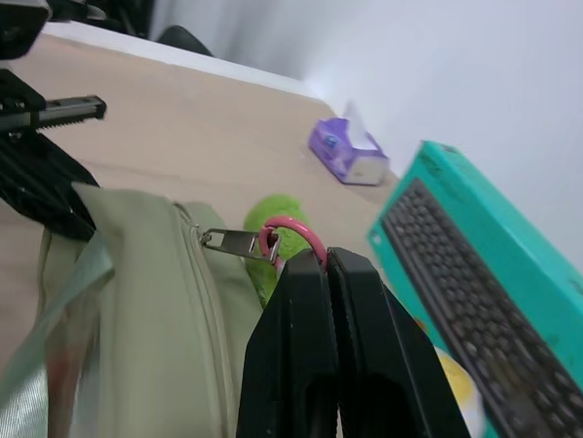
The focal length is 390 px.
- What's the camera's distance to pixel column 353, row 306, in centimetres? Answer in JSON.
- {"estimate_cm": 7.0}
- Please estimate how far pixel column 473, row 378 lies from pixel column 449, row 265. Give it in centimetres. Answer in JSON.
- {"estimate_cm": 11.2}
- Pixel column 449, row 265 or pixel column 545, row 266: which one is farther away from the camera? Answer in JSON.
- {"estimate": "pixel column 449, row 265"}
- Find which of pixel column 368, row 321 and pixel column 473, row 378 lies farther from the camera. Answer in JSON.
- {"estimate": "pixel column 473, row 378"}
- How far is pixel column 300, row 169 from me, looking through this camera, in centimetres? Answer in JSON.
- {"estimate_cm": 63.7}
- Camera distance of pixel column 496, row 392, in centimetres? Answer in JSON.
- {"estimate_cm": 33.3}
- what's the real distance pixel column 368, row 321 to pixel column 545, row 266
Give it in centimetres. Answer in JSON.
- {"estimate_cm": 32.7}
